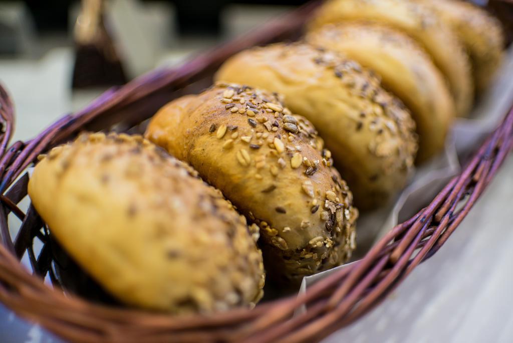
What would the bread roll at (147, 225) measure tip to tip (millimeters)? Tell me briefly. Measured along its longest side, the bread roll at (147, 225) is about 98 millimetres.
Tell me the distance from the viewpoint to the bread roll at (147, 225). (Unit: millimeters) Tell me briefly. The distance from the camera to the bread roll at (147, 225) is 235 millimetres.
